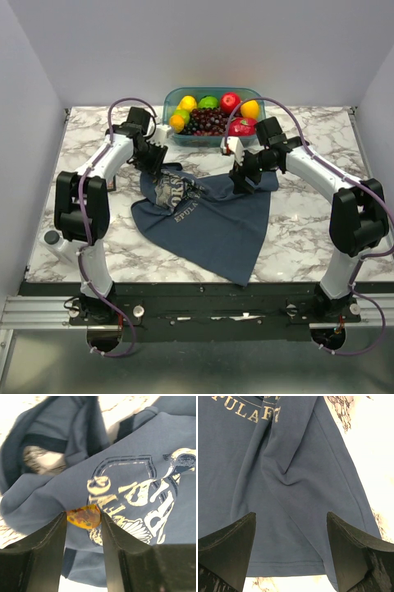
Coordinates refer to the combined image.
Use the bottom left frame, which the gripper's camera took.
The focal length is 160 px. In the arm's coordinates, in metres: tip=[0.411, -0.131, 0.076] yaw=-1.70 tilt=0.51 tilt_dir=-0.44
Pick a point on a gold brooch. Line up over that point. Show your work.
Gold brooch: pixel (85, 515)
Where the gripper would land: (83, 516)
Offset right in the image ≈ 0.000 m
Offset up in the image ≈ 0.007 m
Image right, in the arm's axes = (cos(yaw), sin(yaw)) = (cos(-1.70), sin(-1.70)) = (-0.129, -0.992)
Image up, in the arm's axes = (-sin(yaw), cos(yaw)) = (0.992, -0.129)
Move = offset right × image right + offset up × image up = 0.000 × (-0.129, -0.992) + 0.007 × (0.992, -0.129) = (0.007, -0.001) m
New position = tip + move = (0.411, -0.131) + (0.007, -0.001) = (0.418, -0.132) m
Length of the move = √(0.007² + (-0.001)²) = 0.007 m
Lined up already (within 0.02 m)? 0.007 < 0.02, so yes
